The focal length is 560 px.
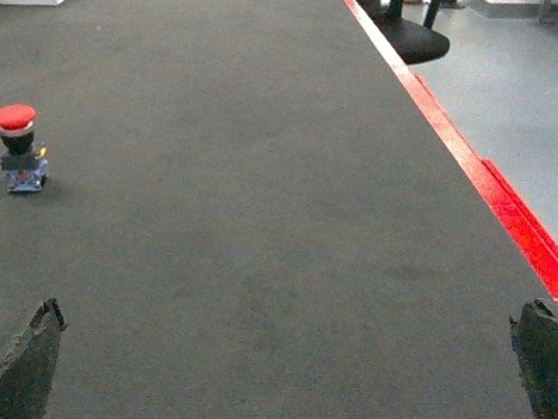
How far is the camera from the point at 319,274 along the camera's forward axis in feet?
1.470

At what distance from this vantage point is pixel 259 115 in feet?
2.325

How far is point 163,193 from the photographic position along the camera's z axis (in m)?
0.535

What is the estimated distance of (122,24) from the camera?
102.1 cm

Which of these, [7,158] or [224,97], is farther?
[224,97]

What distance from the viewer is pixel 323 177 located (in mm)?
583

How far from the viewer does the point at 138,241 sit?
0.470 meters

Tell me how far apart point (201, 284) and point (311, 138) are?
28.6 centimetres

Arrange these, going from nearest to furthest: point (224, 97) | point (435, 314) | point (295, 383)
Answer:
point (295, 383) → point (435, 314) → point (224, 97)

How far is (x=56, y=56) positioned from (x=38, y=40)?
100 millimetres

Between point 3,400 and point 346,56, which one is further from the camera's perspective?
point 346,56

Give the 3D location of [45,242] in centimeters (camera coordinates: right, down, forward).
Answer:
(-19.5, 2.8, 46.0)

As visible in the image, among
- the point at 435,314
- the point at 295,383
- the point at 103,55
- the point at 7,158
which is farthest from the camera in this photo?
the point at 103,55

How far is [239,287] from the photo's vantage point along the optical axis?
1.410 ft

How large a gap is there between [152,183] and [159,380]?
24.2cm

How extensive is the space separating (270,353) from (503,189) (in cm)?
32.4

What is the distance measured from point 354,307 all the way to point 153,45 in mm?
674

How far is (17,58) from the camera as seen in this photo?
852mm

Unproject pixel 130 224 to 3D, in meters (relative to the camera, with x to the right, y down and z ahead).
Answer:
(-0.131, 0.013, 0.489)

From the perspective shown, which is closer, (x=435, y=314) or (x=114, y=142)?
(x=435, y=314)

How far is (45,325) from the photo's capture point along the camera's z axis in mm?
91

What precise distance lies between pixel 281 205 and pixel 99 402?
25.4cm

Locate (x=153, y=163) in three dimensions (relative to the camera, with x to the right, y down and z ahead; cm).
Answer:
(-13.2, -4.8, 58.4)
